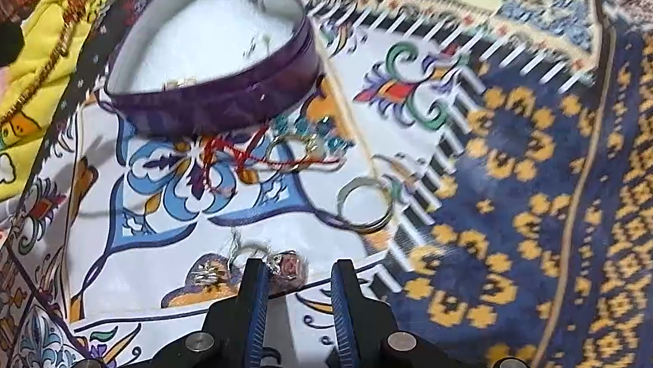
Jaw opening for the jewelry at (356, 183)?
The jewelry at (356, 183): about 2.2 cm.

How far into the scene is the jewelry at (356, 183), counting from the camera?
Around 14.4 cm.

